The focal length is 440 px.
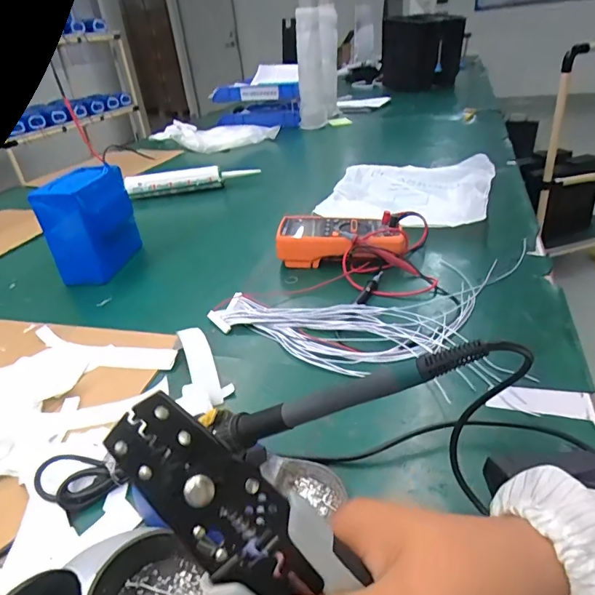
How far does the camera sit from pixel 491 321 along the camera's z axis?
505 millimetres

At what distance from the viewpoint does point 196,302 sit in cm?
63.2

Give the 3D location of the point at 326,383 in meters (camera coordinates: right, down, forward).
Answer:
(0.030, 0.086, 0.438)

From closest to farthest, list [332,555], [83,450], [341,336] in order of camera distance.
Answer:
1. [332,555]
2. [83,450]
3. [341,336]

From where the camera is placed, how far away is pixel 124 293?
0.639m

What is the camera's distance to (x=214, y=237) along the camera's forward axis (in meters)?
0.837

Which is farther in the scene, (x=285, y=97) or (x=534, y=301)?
(x=285, y=97)

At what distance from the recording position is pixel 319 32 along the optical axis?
1196 mm

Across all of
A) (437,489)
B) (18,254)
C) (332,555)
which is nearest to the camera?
(332,555)

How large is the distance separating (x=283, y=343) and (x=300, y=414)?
242mm

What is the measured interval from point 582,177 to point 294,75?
3.645 feet

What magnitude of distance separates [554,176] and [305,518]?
68.00 inches

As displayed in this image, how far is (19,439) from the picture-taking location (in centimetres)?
39.2

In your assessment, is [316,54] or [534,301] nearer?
[534,301]

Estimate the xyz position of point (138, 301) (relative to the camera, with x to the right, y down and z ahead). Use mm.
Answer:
(-228, 6, 629)

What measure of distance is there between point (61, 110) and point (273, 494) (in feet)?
8.502

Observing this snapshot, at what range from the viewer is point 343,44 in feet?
7.832

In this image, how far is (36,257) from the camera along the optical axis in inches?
28.58

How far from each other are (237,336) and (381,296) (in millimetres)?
189

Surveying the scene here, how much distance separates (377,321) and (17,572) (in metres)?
0.381

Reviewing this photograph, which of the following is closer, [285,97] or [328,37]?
[328,37]

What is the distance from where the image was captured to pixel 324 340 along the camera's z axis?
49.0 cm

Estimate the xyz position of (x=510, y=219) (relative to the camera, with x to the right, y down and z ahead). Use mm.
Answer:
(334, -123, 687)
